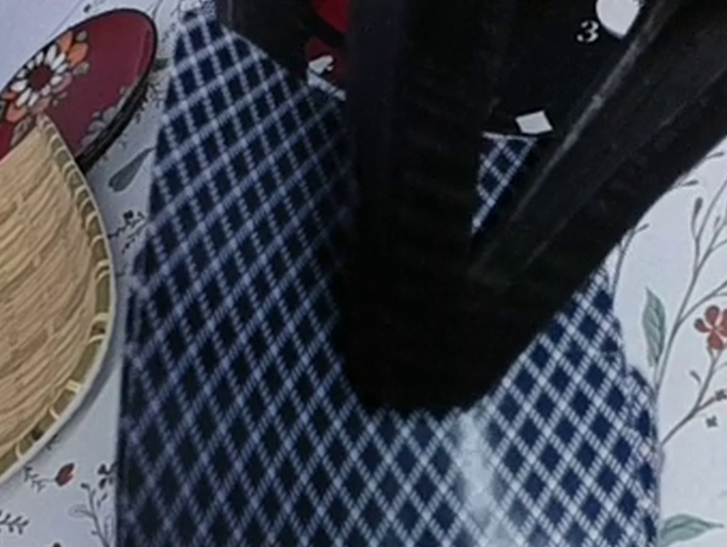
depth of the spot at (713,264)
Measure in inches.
~9.2 inches
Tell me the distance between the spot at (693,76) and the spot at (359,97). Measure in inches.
~1.4 inches
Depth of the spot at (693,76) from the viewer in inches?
~2.8 inches
